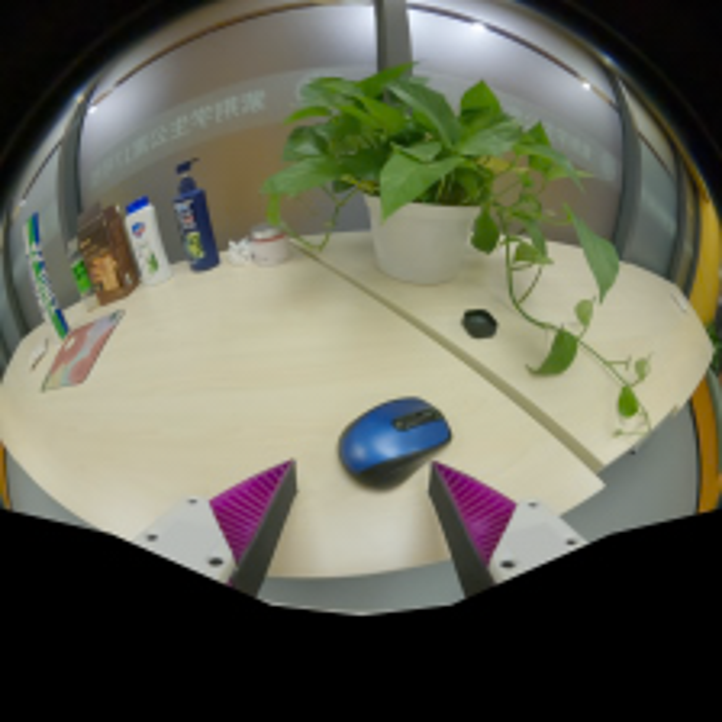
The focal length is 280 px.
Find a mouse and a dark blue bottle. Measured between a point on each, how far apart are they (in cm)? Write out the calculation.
Mouse: at (391, 439), depth ≈ 19.5 cm
Dark blue bottle: at (191, 207), depth ≈ 39.1 cm
Difference in the image plane ≈ 47.5 cm
Depth difference = 39.1 - 19.5 = 19.6 cm
Total distance = sqrt(difference in the image plane^2 + depth difference^2) = sqrt(47.5^2 + 19.6^2) = 51.4 cm
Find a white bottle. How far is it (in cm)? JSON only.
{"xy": [153, 259], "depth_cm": 43.7}
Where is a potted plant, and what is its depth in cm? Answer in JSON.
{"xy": [388, 136], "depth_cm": 26.4}
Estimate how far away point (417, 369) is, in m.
0.292
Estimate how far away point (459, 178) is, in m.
0.289
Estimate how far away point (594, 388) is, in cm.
26.1
